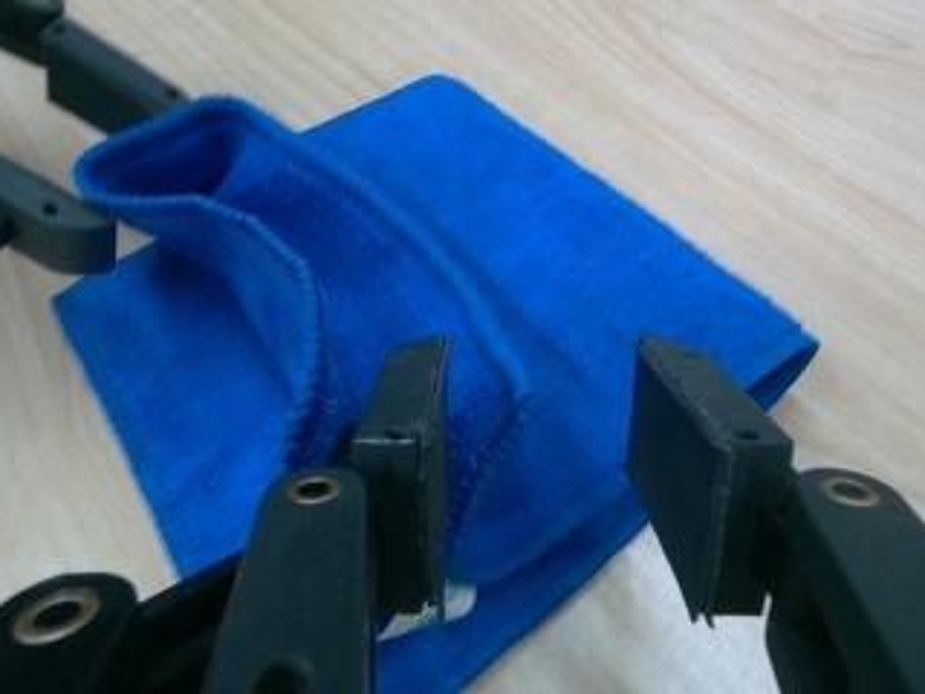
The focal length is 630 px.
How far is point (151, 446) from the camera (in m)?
0.146
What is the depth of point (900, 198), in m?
0.191
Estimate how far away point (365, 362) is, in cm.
12.9
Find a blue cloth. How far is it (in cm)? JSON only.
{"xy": [400, 224], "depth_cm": 13.3}
